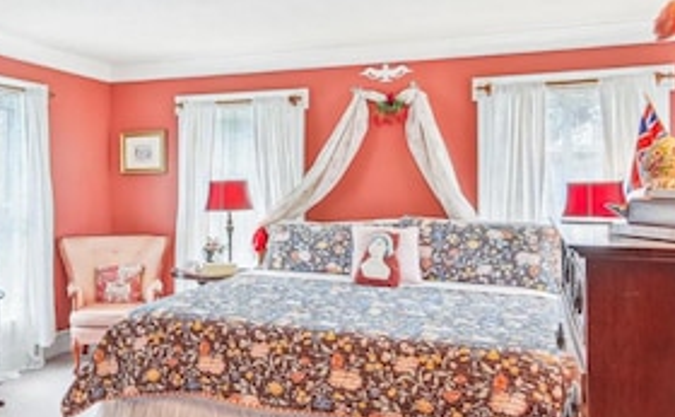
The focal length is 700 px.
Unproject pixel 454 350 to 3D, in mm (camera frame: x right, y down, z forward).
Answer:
(447, 575, 3152)

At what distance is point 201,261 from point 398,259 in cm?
187

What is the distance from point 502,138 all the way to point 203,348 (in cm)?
300

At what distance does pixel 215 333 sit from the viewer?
3404 mm

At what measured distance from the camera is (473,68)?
5635 millimetres

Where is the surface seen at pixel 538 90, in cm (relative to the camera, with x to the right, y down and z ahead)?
(137, -86, 540)

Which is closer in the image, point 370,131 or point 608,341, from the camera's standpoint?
point 608,341

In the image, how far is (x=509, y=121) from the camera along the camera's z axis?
546 cm

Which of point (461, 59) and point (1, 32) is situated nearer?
point (1, 32)

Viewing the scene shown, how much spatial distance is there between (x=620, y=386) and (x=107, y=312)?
14.3 feet

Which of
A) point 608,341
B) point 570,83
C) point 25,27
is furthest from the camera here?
point 570,83

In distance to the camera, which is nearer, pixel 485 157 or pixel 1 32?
pixel 1 32

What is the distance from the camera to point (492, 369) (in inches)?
121

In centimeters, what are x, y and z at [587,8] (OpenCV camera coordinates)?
(153, -129, 485)

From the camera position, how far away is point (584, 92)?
540 cm

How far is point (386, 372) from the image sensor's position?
3.17m

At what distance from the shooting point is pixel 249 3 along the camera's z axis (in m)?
4.24

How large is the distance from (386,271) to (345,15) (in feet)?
5.53

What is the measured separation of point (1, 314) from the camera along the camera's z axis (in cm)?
483

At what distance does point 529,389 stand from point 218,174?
3.57 meters

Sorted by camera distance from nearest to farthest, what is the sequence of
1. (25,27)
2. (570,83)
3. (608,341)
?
(608,341)
(25,27)
(570,83)

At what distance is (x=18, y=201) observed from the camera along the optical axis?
198 inches

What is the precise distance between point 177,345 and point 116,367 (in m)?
0.35
